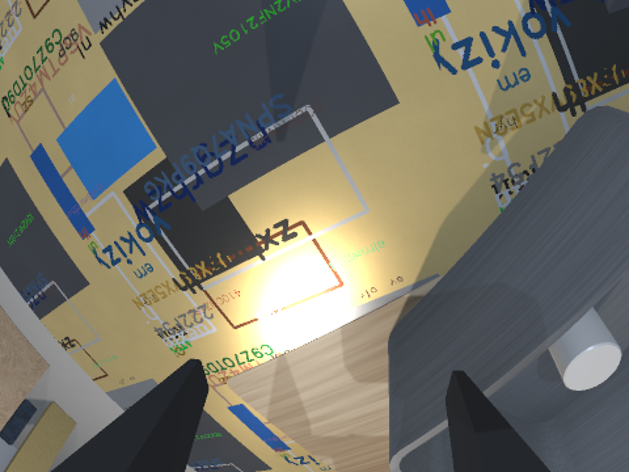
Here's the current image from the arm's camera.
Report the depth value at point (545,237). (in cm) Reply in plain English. The depth of point (545,237) is 12.3 cm.
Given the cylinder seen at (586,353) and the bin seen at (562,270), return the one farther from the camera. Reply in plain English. Of the cylinder seen at (586,353) and the bin seen at (562,270), the camera is farther from the cylinder.
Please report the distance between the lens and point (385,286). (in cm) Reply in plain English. Measured from the camera, point (385,286) is 19.0 cm away.
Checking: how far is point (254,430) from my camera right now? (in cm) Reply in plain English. Point (254,430) has a depth from the camera of 26.5 cm.
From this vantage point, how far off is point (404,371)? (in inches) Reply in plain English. The estimated depth of point (404,371) from the camera is 6.5 in.
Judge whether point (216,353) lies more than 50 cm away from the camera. nope
